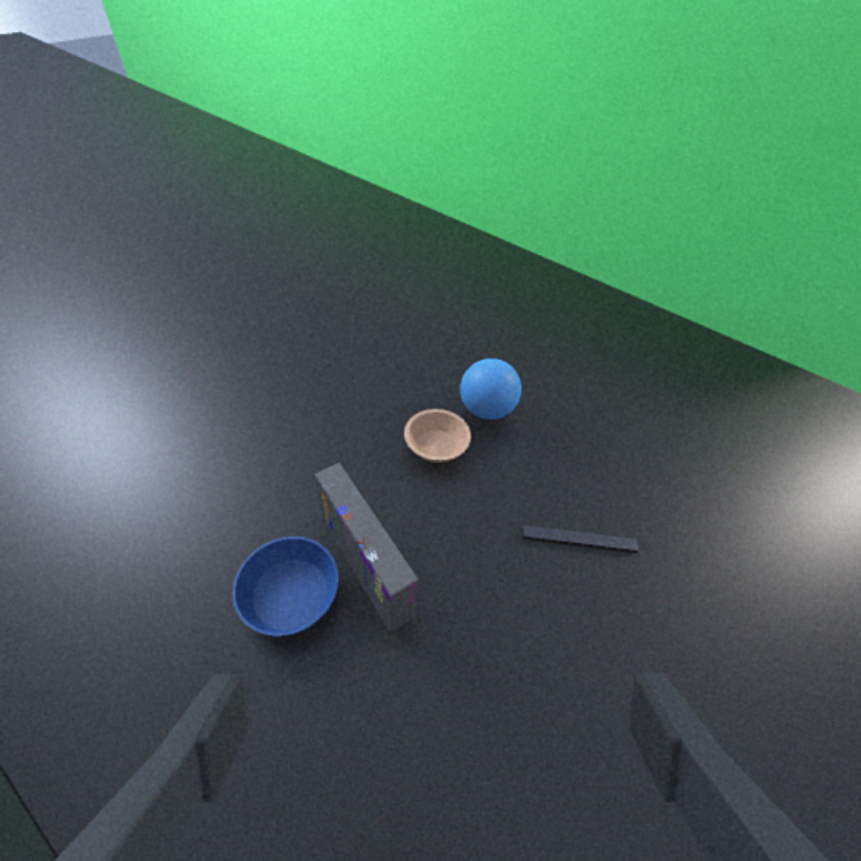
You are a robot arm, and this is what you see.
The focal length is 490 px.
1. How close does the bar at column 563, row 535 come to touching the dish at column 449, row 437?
7.7 cm.
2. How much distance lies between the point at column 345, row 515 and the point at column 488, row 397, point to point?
17.2 cm.
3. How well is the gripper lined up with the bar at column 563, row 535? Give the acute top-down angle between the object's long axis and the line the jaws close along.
6 degrees.
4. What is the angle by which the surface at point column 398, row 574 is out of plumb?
90 degrees.
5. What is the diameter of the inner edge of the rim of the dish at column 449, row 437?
5.0 cm.
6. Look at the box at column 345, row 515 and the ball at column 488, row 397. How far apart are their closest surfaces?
13.9 cm.
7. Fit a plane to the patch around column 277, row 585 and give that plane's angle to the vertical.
90 degrees.
